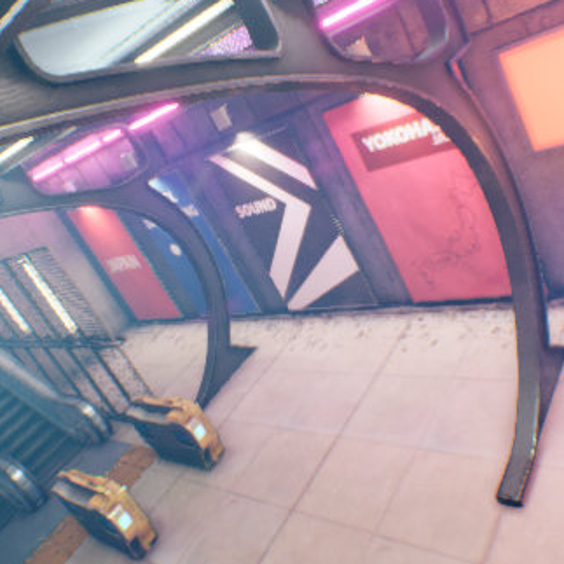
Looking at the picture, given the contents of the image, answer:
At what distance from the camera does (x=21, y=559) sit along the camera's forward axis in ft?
36.4

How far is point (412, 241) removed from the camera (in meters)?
10.7

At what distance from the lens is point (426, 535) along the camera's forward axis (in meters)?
7.40

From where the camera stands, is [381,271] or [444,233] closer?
[444,233]

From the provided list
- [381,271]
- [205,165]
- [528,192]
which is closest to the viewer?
[528,192]

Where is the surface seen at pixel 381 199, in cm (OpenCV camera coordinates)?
(185, -158, 1050)

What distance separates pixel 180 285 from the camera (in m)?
16.6

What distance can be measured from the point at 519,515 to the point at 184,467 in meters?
6.32

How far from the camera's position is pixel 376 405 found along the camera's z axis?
994cm

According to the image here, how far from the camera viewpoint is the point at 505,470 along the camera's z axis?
24.5 feet

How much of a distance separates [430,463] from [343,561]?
1822 mm

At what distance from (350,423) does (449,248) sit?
361 cm

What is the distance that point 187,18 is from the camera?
18.2 feet

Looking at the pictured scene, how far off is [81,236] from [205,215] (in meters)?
6.57

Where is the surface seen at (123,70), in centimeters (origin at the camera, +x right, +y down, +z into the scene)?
(-107, -142, 359)

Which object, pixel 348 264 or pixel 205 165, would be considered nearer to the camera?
pixel 348 264

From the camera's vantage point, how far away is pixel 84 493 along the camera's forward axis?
9.83m

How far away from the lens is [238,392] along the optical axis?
41.1 ft

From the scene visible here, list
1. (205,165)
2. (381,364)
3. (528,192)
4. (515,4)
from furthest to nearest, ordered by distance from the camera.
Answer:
(205,165), (381,364), (528,192), (515,4)

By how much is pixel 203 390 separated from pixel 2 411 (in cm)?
629

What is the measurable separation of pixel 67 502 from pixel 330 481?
497 cm

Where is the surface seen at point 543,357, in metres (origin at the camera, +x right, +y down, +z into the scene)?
(3.73, 1.04, 8.27)

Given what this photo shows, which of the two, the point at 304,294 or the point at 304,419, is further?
the point at 304,294
